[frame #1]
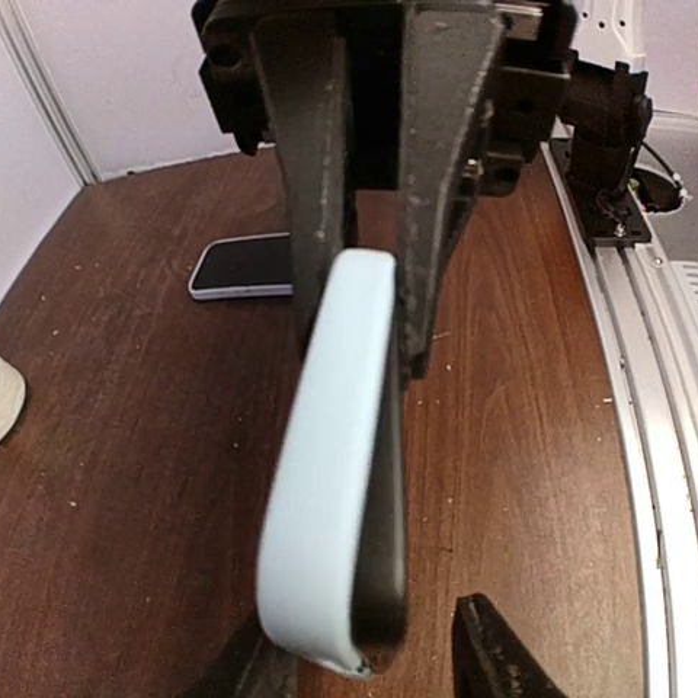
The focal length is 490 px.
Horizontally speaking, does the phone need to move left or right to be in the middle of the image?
right
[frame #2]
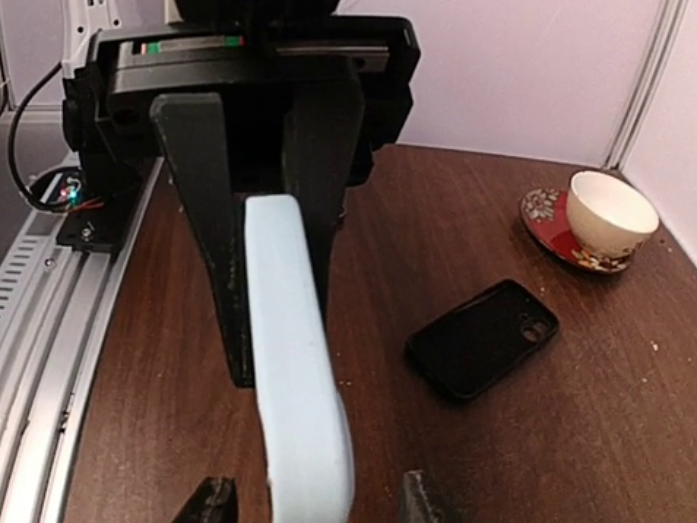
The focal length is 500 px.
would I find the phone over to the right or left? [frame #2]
right
